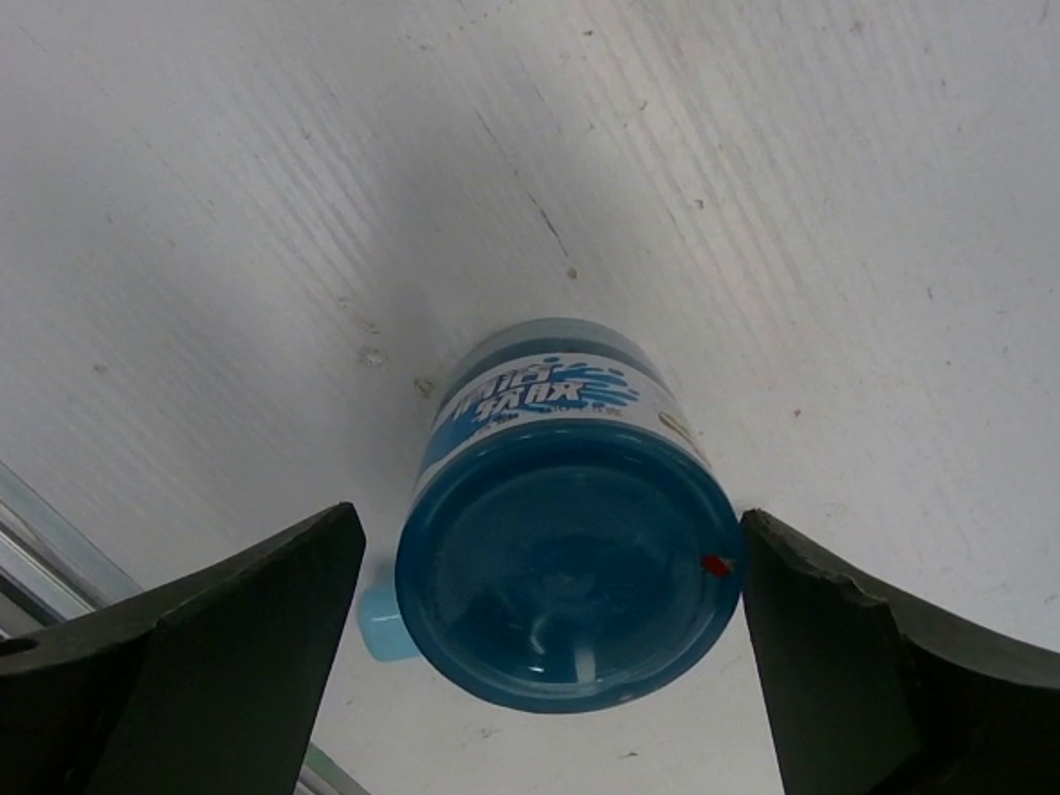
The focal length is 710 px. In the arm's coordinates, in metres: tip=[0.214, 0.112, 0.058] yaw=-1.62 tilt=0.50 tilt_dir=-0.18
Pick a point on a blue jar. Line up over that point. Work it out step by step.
Blue jar: pixel (570, 541)
Going straight down, the gripper lands at: (547, 521)
Offset right in the image ≈ 0.004 m
Offset up in the image ≈ 0.010 m (measured in the arm's xy plane; from this camera angle, the point appears below the landing spot)
Image right, in the arm's axes = (cos(yaw), sin(yaw)) = (cos(-1.62), sin(-1.62)) = (-0.049, -0.999)
Image up, in the arm's axes = (-sin(yaw), cos(yaw)) = (0.999, -0.049)
Move = offset right × image right + offset up × image up = 0.004 × (-0.049, -0.999) + 0.010 × (0.999, -0.049) = (0.010, -0.004) m
New position = tip + move = (0.214, 0.112) + (0.010, -0.004) = (0.224, 0.108) m
Distance to move = √(0.010² + (-0.004)²) = 0.011 m
Lined up before the move (within 0.02 m)? 0.011 < 0.02, so yes
